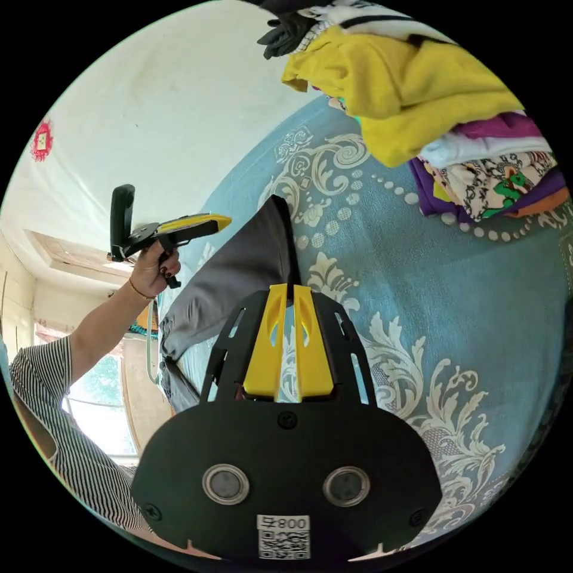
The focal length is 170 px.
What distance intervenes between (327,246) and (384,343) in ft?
0.483

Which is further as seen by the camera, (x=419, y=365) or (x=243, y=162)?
(x=243, y=162)

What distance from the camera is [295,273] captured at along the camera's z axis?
0.831 feet

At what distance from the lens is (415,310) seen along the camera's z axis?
5.58 inches

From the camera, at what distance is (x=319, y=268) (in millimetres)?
233

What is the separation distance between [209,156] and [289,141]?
0.406 m

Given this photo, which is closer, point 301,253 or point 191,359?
point 301,253

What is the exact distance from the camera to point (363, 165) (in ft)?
0.670

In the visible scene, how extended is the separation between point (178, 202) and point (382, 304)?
1.043 meters

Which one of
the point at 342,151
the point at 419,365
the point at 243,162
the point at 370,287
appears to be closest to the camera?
the point at 419,365

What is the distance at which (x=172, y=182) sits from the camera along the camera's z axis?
1.987ft

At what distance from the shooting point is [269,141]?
16.83 inches

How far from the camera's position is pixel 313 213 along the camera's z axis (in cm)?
25.8

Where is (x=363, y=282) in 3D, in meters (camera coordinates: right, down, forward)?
(0.089, -0.011, 0.187)

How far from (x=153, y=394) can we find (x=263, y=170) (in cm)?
455.6

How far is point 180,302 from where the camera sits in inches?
28.82

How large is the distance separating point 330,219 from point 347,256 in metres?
0.070

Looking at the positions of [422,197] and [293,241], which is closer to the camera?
[422,197]

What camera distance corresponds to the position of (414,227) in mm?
152

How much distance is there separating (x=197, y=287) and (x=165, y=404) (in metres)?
4.239

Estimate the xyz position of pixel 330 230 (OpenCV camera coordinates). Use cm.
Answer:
(6.2, -8.8, 23.0)

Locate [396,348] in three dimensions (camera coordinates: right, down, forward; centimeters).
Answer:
(11.2, 6.0, 14.7)

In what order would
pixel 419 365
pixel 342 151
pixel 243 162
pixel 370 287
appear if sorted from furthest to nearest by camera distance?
pixel 243 162 > pixel 342 151 > pixel 370 287 > pixel 419 365
